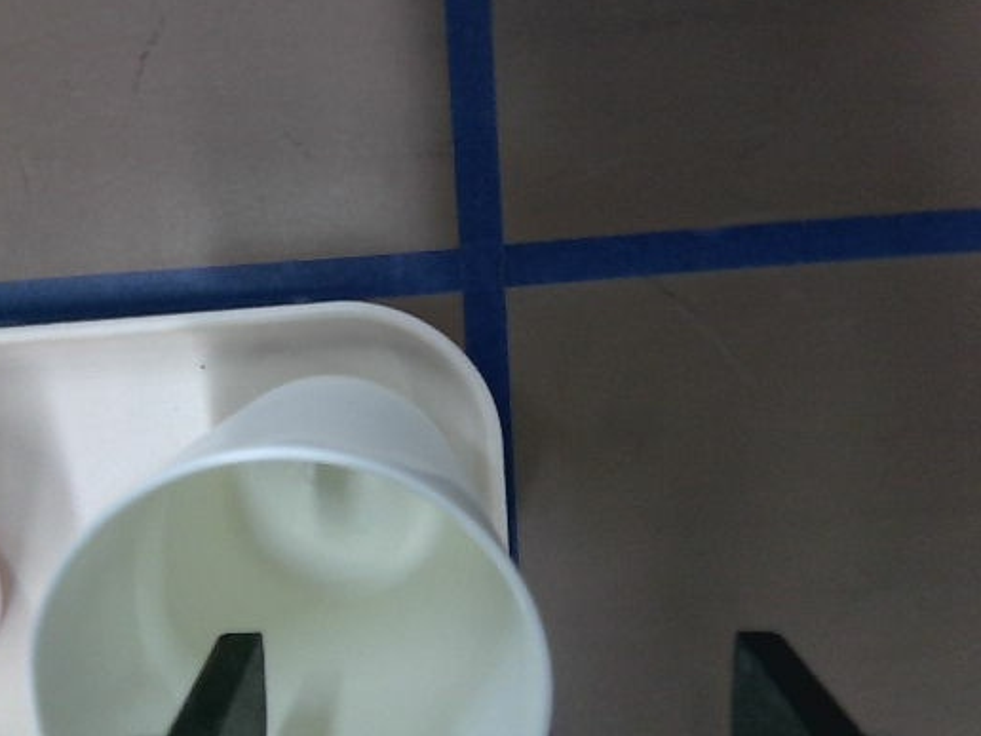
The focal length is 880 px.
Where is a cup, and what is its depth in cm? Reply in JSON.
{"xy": [318, 525], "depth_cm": 21.1}
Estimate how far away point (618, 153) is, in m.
0.196
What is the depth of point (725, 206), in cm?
20.0
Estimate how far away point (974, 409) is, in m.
0.213
